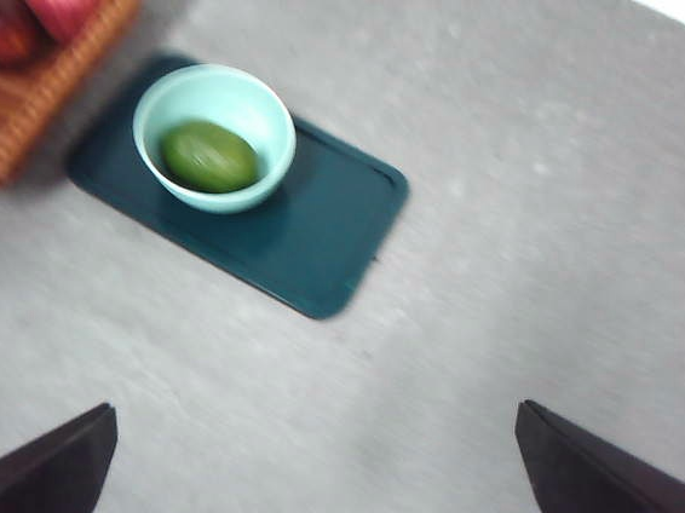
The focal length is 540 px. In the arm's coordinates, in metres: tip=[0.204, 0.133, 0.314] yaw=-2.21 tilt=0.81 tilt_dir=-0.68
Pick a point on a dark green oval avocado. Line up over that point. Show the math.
Dark green oval avocado: at (208, 157)
Going straight down, the gripper lands at: (294, 506)
Gap right in the image ~ -0.075 m
Gap up in the image ~ 0.247 m
Image right, in the arm's axes = (cos(yaw), sin(yaw)) = (cos(-2.21), sin(-2.21)) = (-0.597, -0.803)
Image up, in the arm's axes = (-sin(yaw), cos(yaw)) = (0.803, -0.597)
Move = gap right * image right + gap up * image up = -0.075 * (-0.597, -0.803) + 0.247 * (0.803, -0.597) = (0.243, -0.087) m
New position = tip + move = (0.204, 0.133) + (0.243, -0.087) = (0.447, 0.046) m
Length of the move = sqrt(0.243**2 + (-0.087)**2) = 0.258 m
Lined up already (within 0.02 m)? 0.258 >= 0.02, so no
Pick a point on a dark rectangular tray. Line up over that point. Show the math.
Dark rectangular tray: at (318, 242)
Going straight down, the gripper lands at: (294, 506)
Gap right in the image ~ 0.015 m
Gap up in the image ~ 0.209 m
Image right, in the arm's axes = (cos(yaw), sin(yaw)) = (cos(-2.21), sin(-2.21)) = (-0.597, -0.803)
Image up, in the arm's axes = (-sin(yaw), cos(yaw)) = (0.803, -0.597)
Move = gap right * image right + gap up * image up = 0.015 * (-0.597, -0.803) + 0.209 * (0.803, -0.597) = (0.159, -0.137) m
New position = tip + move = (0.204, 0.133) + (0.159, -0.137) = (0.363, -0.004) m
Length of the move = sqrt(0.159**2 + (-0.137)**2) = 0.210 m
Lined up already (within 0.02 m)? 0.210 >= 0.02, so no
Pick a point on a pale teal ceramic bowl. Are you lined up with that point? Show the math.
Pale teal ceramic bowl: at (270, 134)
Going straight down, the gripper lands at: (294, 506)
Gap right in the image ~ -0.029 m
Gap up in the image ~ 0.286 m
Image right, in the arm's axes = (cos(yaw), sin(yaw)) = (cos(-2.21), sin(-2.21)) = (-0.597, -0.803)
Image up, in the arm's axes = (-sin(yaw), cos(yaw)) = (0.803, -0.597)
Move = gap right * image right + gap up * image up = -0.029 * (-0.597, -0.803) + 0.286 * (0.803, -0.597) = (0.247, -0.147) m
New position = tip + move = (0.204, 0.133) + (0.247, -0.147) = (0.451, -0.014) m
Length of the move = sqrt(0.247**2 + (-0.147)**2) = 0.287 m
Lined up (within 0.02 m)? 0.287 >= 0.02, so no
